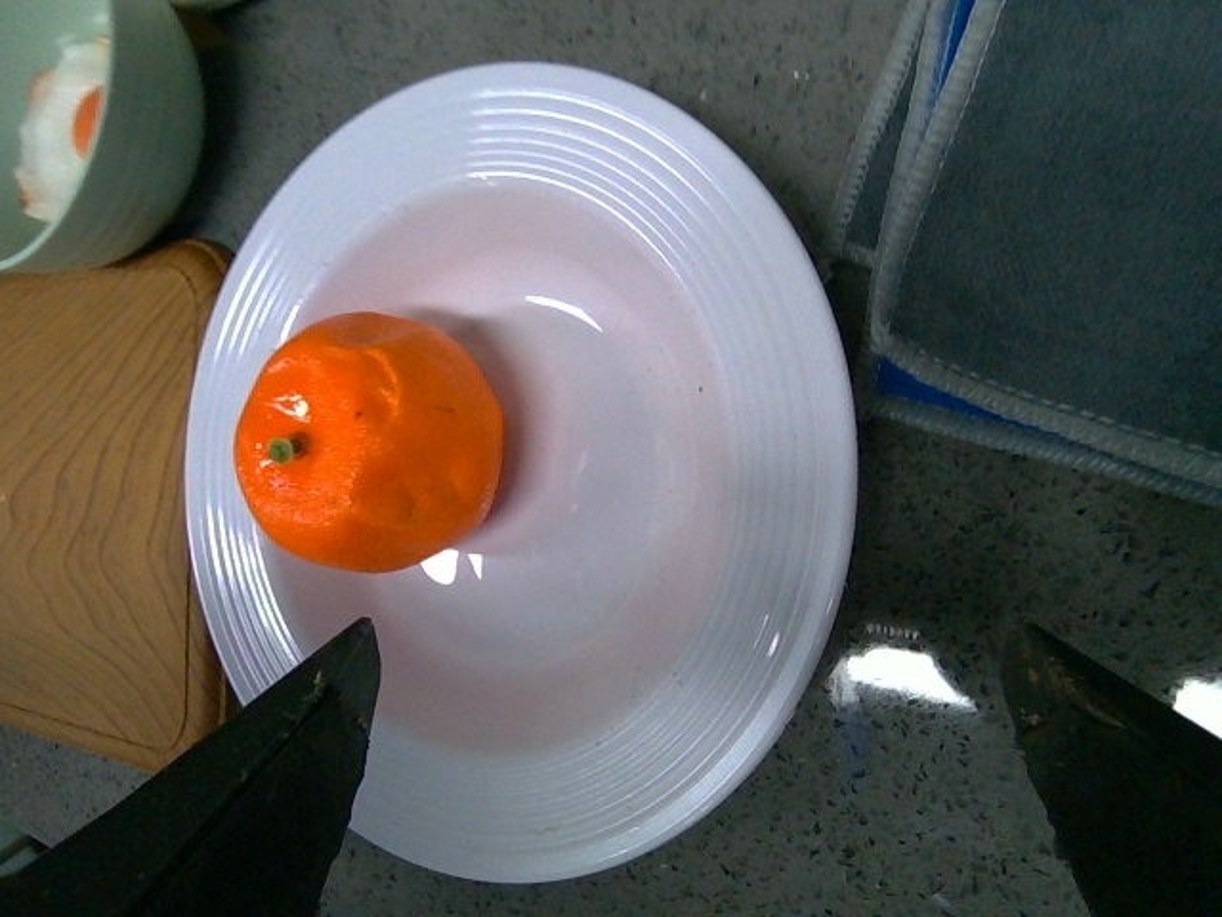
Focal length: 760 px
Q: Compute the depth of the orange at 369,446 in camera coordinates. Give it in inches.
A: 7.4
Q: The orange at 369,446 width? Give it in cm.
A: 7.1
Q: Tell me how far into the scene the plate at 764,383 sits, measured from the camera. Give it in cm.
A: 17.0
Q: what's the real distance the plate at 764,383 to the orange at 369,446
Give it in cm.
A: 9.7
